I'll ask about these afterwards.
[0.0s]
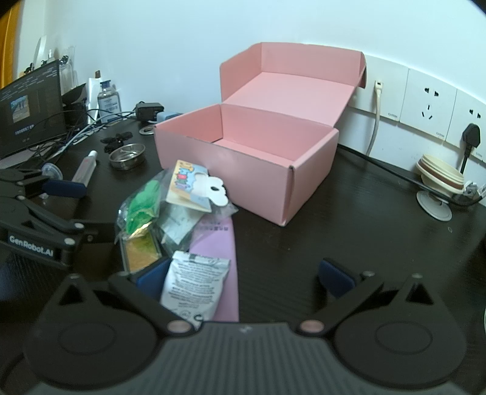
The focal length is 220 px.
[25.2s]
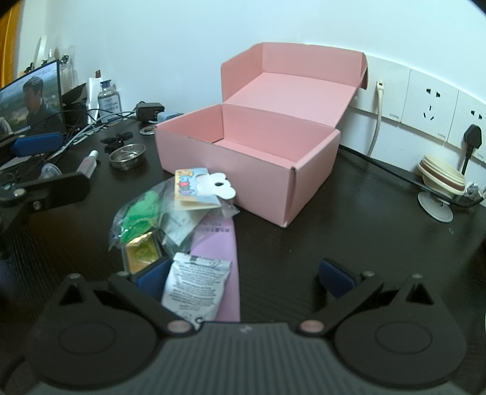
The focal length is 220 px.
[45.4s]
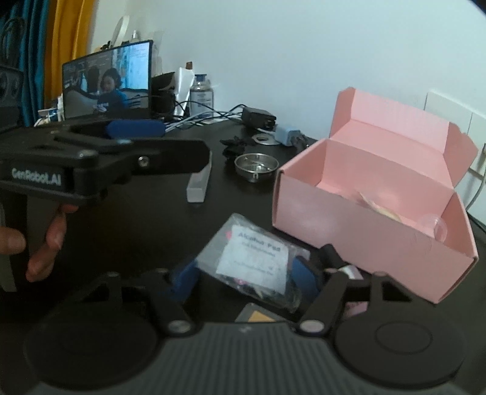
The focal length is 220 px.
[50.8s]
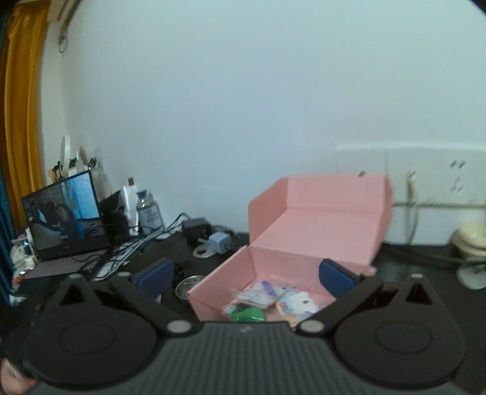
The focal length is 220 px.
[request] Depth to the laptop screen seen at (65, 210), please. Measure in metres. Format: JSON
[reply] {"answer_m": 0.557}
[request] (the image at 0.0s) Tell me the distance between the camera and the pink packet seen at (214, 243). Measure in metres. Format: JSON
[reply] {"answer_m": 0.161}
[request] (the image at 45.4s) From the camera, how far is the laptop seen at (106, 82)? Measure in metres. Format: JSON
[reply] {"answer_m": 0.497}
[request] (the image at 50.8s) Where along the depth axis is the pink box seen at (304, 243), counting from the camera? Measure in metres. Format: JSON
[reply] {"answer_m": 0.283}
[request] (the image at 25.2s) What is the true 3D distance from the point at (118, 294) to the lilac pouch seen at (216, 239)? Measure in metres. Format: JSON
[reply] {"answer_m": 0.097}
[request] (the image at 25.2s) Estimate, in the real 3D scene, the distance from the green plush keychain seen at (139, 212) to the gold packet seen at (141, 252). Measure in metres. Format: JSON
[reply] {"answer_m": 0.032}
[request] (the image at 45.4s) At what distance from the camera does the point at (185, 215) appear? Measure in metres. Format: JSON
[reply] {"answer_m": 0.217}
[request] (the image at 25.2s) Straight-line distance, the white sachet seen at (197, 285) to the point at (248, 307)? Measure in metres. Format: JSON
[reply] {"answer_m": 0.036}
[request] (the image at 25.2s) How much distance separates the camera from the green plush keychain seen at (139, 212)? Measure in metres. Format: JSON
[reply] {"answer_m": 0.159}
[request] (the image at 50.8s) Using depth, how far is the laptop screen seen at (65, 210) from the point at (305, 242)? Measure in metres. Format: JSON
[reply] {"answer_m": 0.710}
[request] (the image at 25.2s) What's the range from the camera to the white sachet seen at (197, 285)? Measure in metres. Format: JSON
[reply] {"answer_m": 0.131}
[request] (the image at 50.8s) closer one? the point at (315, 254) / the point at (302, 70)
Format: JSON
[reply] {"answer": "point at (315, 254)"}
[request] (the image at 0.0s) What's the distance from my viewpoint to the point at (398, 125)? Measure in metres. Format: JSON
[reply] {"answer_m": 0.271}
